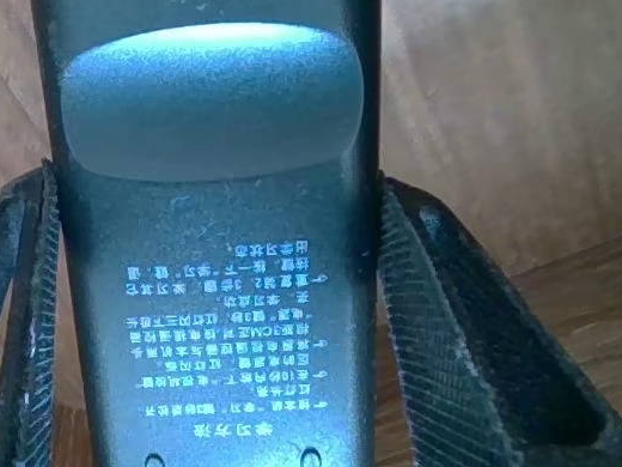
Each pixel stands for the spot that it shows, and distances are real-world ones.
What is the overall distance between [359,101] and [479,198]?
0.093 meters

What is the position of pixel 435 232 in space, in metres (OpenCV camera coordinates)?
(0.016, 0.000, 0.111)

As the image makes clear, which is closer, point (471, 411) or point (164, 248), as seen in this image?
point (471, 411)

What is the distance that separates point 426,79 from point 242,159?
0.248ft

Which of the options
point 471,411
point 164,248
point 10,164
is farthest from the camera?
point 10,164

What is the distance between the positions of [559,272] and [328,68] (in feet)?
0.403

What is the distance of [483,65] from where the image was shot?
17.3 centimetres

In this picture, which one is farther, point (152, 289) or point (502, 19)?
point (502, 19)

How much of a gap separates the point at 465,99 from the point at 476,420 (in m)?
0.103

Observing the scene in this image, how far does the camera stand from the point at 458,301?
10.2 cm

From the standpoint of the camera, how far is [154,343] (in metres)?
0.119

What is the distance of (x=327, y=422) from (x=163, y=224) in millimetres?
42

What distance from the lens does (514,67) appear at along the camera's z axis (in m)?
0.175

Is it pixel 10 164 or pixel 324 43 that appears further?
pixel 10 164

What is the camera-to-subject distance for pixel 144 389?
0.400 ft

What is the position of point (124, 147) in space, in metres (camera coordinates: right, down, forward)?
(-0.027, -0.012, 0.107)

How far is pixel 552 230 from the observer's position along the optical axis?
8.09 inches

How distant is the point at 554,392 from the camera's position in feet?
0.298

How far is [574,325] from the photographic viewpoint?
0.647 ft

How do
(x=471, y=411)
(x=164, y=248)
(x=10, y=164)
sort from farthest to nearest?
(x=10, y=164) → (x=164, y=248) → (x=471, y=411)

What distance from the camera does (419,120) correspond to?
0.179 metres

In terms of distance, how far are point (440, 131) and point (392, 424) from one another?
7.3 cm

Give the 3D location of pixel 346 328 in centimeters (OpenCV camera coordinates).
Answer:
(0.5, 1.4, 12.2)
